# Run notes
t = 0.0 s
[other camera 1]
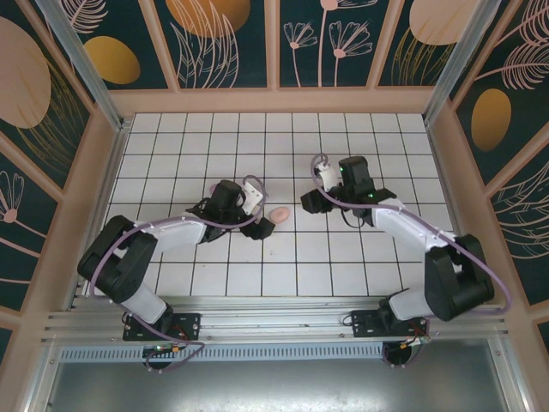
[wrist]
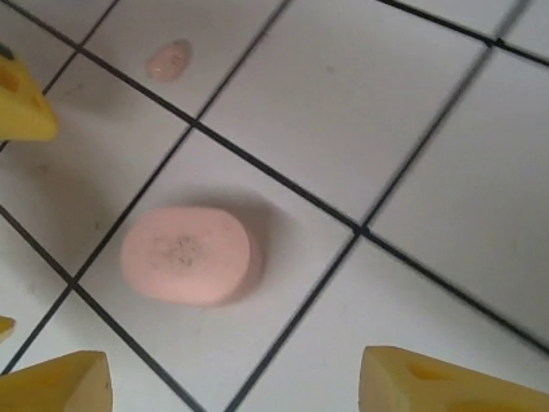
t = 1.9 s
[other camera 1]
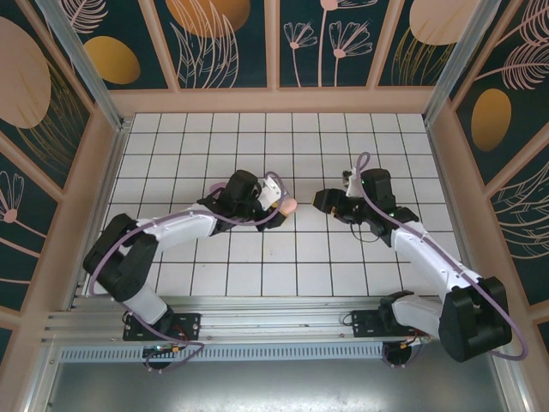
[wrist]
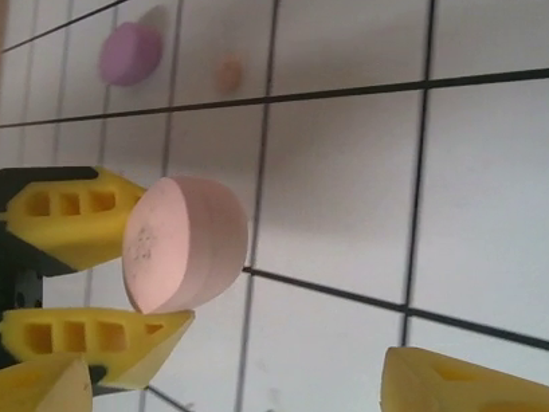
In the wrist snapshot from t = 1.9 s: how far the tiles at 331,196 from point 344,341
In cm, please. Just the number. 7.1
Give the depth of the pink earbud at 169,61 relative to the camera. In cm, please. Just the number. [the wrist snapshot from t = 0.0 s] 26.9
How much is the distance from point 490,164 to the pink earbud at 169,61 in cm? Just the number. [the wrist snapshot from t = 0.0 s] 16.0
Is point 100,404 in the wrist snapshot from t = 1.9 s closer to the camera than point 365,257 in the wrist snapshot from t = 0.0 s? no
